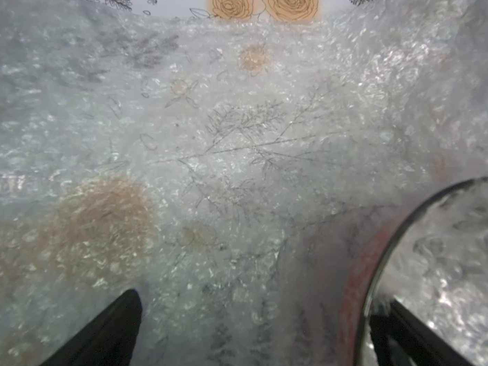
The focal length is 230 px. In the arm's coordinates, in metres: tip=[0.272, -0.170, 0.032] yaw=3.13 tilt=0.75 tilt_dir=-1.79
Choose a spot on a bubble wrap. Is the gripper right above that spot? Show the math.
Bubble wrap: pixel (190, 161)
Going straight down, the gripper lands at: (243, 288)
Gap right in the image ~ -0.029 m
Gap up in the image ~ 0.059 m
Image right, in the arm's axes = (cos(yaw), sin(yaw)) = (cos(3.13), sin(3.13)) = (-1.000, 0.012)
Image up, in the arm's axes = (-sin(yaw), cos(yaw)) = (-0.012, -1.000)
Move = gap right * image right + gap up * image up = -0.029 * (-1.000, 0.012) + 0.059 * (-0.012, -1.000) = (0.028, -0.059) m
Goal = tip + move = (0.272, -0.170) + (0.028, -0.059) = (0.300, -0.229) m
Length of the move = sqrt(0.028**2 + (-0.059)**2) = 0.065 m
Lined up (within 0.02 m)? 0.065 >= 0.02, so no
